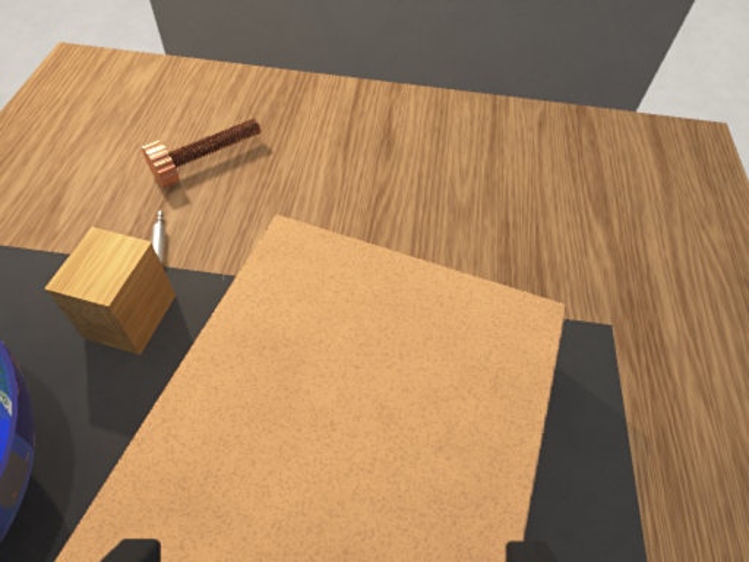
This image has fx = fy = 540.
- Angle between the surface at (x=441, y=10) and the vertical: 0°
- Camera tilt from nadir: 35°
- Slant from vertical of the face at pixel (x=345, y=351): 90°
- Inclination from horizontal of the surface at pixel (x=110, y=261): 0°
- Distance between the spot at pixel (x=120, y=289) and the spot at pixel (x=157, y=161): 11.7 cm
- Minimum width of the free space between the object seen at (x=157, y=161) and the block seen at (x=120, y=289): 7.0 cm
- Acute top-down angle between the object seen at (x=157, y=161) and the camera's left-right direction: 37°
